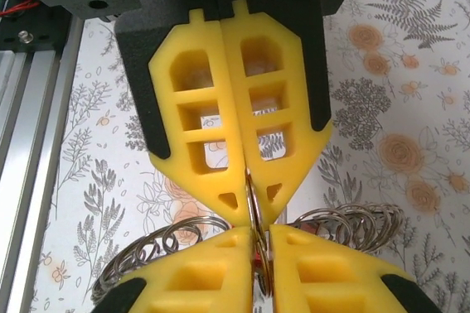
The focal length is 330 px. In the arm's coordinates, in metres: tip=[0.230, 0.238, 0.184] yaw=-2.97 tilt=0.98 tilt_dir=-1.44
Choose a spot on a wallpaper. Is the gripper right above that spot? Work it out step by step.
Wallpaper: at (424, 35)
Spot straight below the gripper: (247, 284)
Offset right in the picture ≈ 0.207 m
Offset up in the picture ≈ 0.258 m
Picture right, in the arm's axes = (cos(yaw), sin(yaw)) = (cos(-2.97), sin(-2.97)) = (-0.985, -0.171)
Picture up, in the arm's axes = (-sin(yaw), cos(yaw)) = (0.171, -0.985)
Move = offset right * picture right + offset up * picture up = 0.207 * (-0.985, -0.171) + 0.258 * (0.171, -0.985) = (-0.160, -0.290) m
New position = tip + move = (0.230, 0.238) + (-0.160, -0.290) = (0.070, -0.052) m
Length of the move = sqrt((-0.160)^2 + (-0.290)^2) = 0.331 m
Lined up (within 0.02 m)? 0.331 >= 0.02, so no
